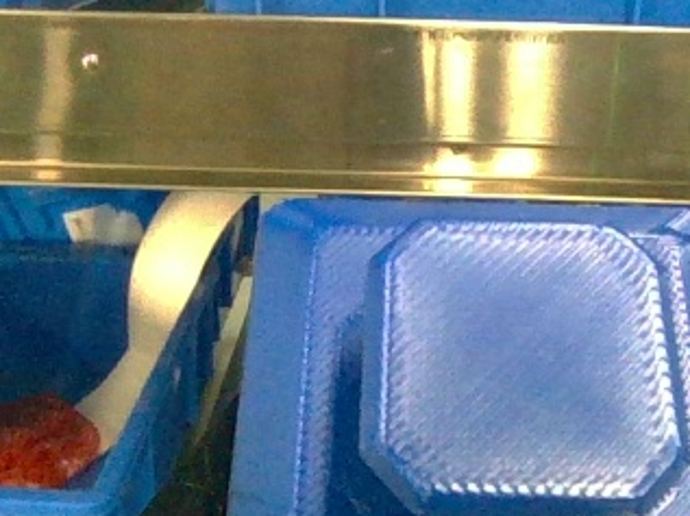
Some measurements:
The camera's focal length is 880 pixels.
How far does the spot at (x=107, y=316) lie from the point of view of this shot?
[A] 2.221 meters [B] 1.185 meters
B
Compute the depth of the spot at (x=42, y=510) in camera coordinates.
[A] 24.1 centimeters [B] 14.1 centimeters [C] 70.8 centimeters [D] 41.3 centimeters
C
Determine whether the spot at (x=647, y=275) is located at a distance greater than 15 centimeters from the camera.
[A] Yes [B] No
B
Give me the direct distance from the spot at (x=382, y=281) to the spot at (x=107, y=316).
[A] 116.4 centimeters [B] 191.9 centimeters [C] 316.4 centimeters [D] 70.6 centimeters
A
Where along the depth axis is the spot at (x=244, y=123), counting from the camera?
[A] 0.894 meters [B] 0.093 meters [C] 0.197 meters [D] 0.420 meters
D
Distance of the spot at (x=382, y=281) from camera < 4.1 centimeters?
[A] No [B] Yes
A
